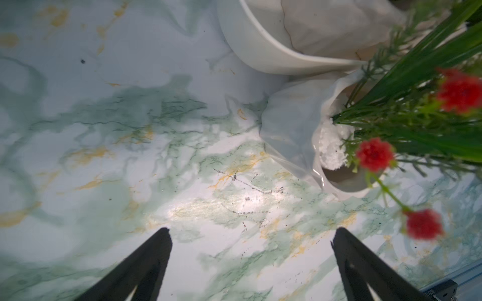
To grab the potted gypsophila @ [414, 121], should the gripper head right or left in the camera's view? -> Right.
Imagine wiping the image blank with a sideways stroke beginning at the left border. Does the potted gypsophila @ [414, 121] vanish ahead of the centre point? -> No.
